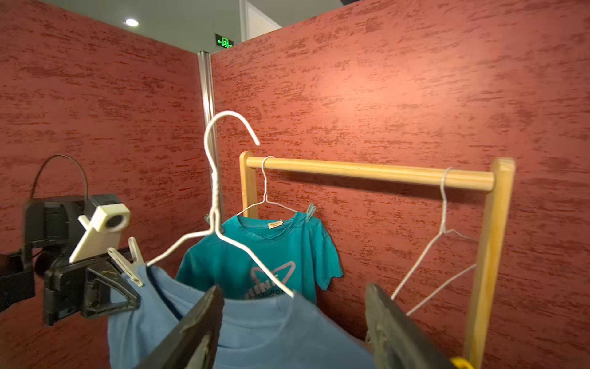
Compute the norm of the vector from point [324, 92] to point [164, 310]. I need it in inches. Format: JSON Answer: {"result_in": 22.8}
Need depth of point [291, 53] from the camera. I need it in inches. Format: JSON Answer: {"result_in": 25.0}
Identify the one closer to the camera: point [324, 92] or point [184, 58]. Format: JSON Answer: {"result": "point [324, 92]"}
